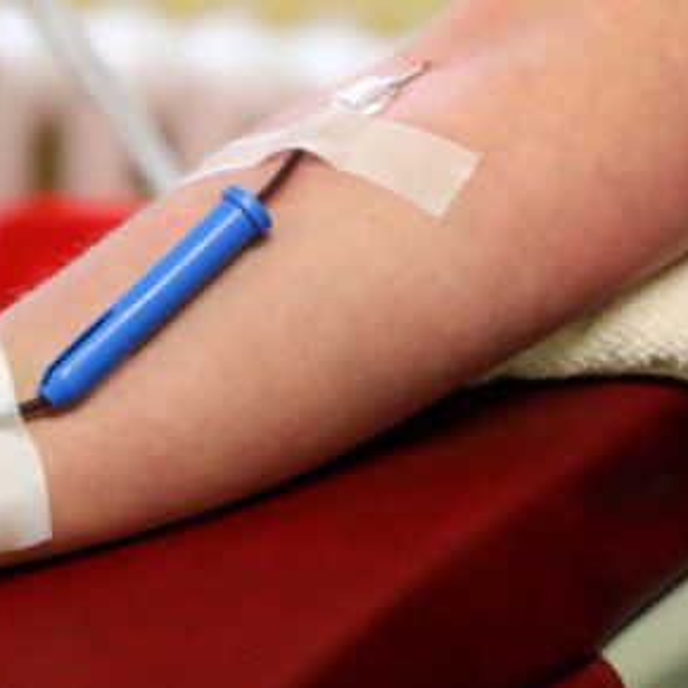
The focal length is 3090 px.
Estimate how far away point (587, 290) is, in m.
0.938
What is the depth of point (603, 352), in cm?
96.4
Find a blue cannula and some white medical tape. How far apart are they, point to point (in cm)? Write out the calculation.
Blue cannula: at (155, 297), depth ≈ 90.2 cm
White medical tape: at (364, 155), depth ≈ 94.4 cm
Difference in the image plane ≈ 7.8 cm
Depth difference = 94.4 - 90.2 = 4.2 cm
Straight-line distance = √(difference in the image plane² + depth difference²) = √(7.8² + 4.2²) = 8.9 cm
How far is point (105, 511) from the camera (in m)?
0.893
